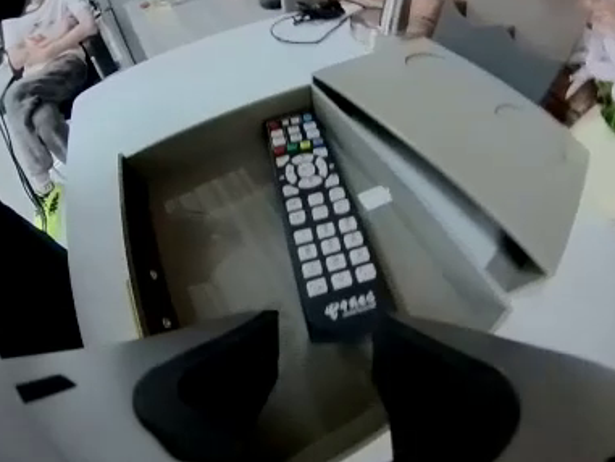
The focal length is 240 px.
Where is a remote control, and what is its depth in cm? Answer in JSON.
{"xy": [343, 291], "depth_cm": 13.6}
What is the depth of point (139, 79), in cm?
29.8
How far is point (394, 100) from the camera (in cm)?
19.1
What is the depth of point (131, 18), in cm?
59.4
